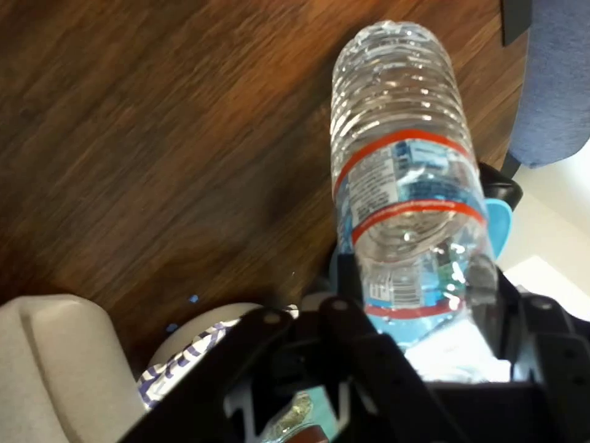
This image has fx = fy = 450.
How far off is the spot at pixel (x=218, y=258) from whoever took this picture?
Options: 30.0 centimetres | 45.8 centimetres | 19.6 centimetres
30.0 centimetres

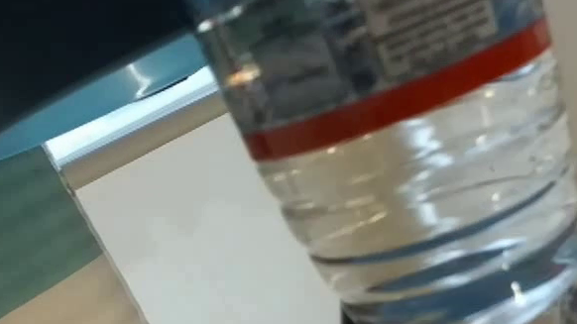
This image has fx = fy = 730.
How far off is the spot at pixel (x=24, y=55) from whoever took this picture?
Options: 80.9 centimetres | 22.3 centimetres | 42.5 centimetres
22.3 centimetres

